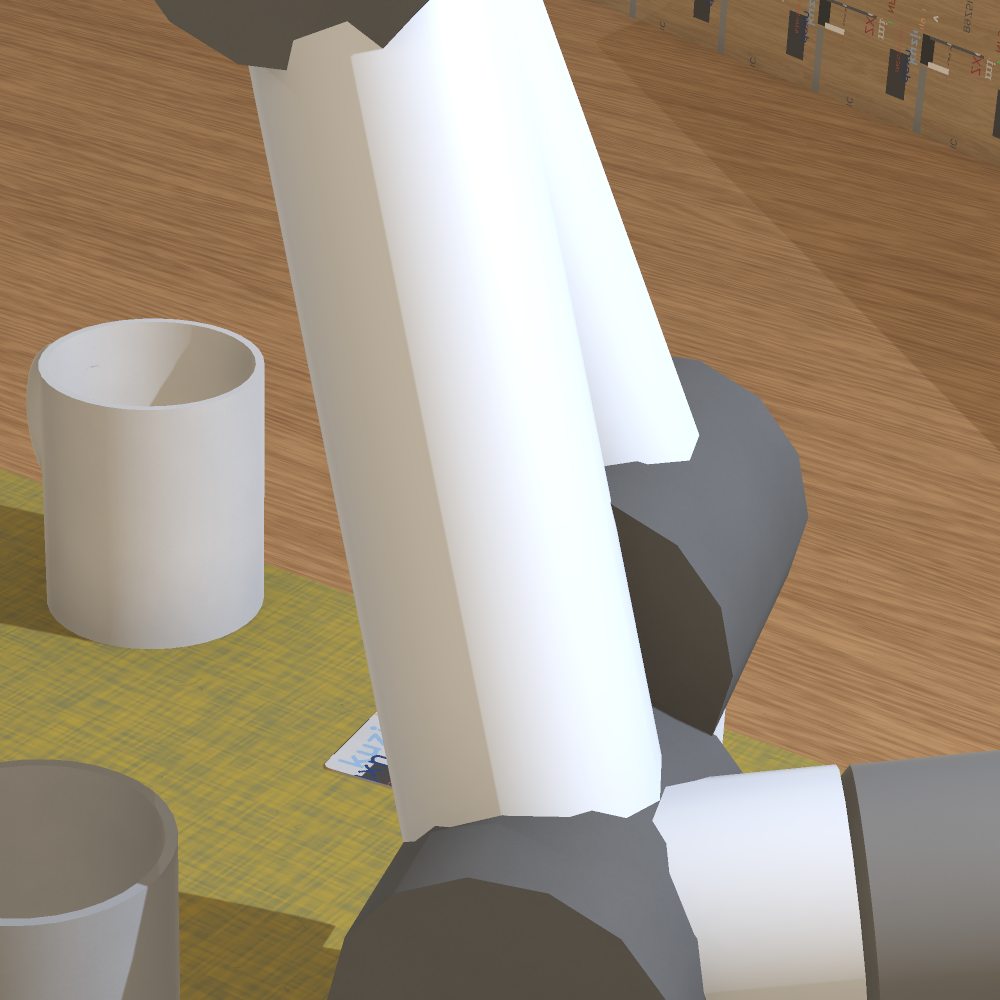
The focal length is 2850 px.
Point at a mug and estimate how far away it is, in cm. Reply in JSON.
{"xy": [151, 480], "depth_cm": 97.2}
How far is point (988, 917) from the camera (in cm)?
64.2
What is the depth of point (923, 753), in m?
2.400
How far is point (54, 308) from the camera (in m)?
3.174
